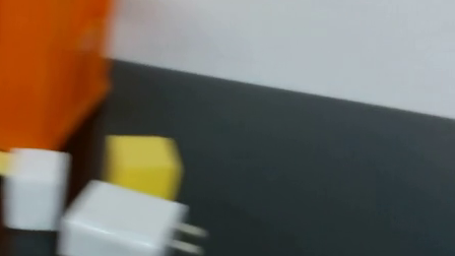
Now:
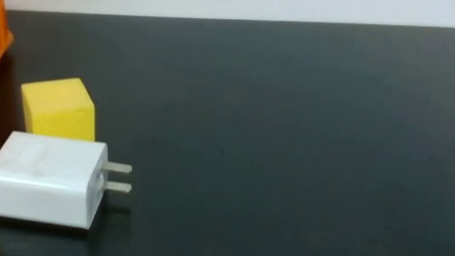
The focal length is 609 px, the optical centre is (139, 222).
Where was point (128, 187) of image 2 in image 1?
[199, 250]
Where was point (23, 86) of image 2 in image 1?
[114, 137]
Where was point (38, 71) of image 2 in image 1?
[124, 121]
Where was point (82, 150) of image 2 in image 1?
[161, 209]
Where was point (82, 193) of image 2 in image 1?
[155, 250]
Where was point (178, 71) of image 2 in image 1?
[259, 141]
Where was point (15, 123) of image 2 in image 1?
[97, 169]
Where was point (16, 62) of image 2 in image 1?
[105, 109]
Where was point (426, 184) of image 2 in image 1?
out of view
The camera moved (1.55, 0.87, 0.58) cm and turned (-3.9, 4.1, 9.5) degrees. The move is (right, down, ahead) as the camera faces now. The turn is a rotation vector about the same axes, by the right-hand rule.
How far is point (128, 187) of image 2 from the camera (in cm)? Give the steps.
Match in image 1: (199, 250)
Lens distortion: small
With the camera's turn undone = (199, 250) rotated by (3.9, -4.1, -9.5) degrees = (156, 202)
Shift in x = 156 - 128 = 28 px
Pixels from centre = 156 - 139 = 17 px
Depth = (focal length * move right - pixels from centre * move ahead) / shift = (609 * 1.55 - 17 * 0.58) / 28 = (943.95 - 9.86) / 28 = 934.09 / 28 = 33.4 cm
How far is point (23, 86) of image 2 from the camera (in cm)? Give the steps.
Match in image 1: (114, 137)
Lens distortion: small
With the camera's turn undone = (114, 137) rotated by (3.9, -4.1, -9.5) degrees = (52, 103)
Shift in x = 52 - 23 = 29 px
Pixels from centre = 52 - 139 = -87 px
Depth = (focal length * move right - pixels from centre * move ahead) / shift = (609 * 1.55 - (-87) * 0.58) / 29 = (943.95 - (-50.46)) / 29 = 994.41 / 29 = 34.3 cm
